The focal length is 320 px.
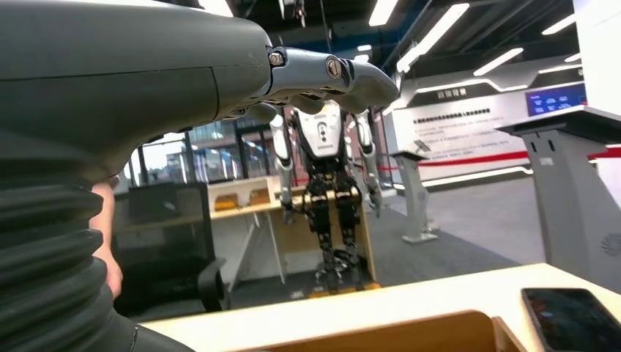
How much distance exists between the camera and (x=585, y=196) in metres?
1.129
